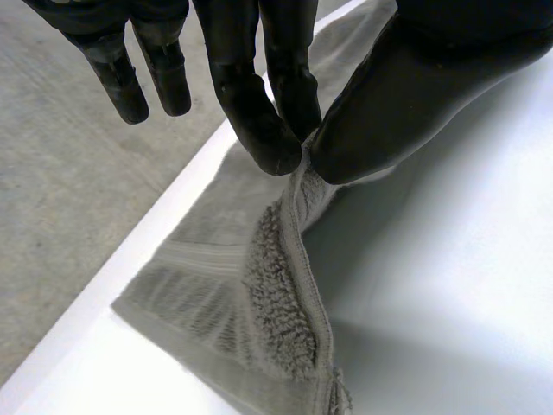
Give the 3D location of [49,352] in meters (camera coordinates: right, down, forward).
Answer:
(-0.319, 0.199, 0.470)

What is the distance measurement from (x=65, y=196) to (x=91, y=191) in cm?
4.2

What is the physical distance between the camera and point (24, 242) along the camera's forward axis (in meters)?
0.527

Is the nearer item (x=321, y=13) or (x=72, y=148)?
(x=72, y=148)

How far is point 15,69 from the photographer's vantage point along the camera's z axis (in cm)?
53.6

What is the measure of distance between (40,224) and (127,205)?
14.2 cm

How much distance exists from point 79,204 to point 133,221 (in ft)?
0.319

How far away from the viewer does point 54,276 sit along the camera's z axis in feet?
1.809

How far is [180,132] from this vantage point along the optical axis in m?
0.722

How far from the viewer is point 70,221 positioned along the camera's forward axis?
572 millimetres

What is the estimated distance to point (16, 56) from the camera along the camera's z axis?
21.18 inches

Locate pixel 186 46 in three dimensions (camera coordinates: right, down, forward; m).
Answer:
(-0.201, -0.363, 0.745)

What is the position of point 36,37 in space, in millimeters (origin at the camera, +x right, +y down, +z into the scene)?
(-399, -287, 558)

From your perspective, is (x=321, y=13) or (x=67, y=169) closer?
(x=67, y=169)

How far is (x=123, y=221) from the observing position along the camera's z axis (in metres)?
0.629

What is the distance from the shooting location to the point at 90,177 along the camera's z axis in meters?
0.598

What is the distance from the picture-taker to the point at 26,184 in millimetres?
534

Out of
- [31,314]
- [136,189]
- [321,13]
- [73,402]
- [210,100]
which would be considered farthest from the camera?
[321,13]

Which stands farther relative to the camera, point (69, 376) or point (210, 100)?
point (210, 100)

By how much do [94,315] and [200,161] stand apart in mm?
340

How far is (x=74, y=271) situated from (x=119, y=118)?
0.951ft

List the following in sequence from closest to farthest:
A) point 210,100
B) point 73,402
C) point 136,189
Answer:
point 73,402 → point 136,189 → point 210,100
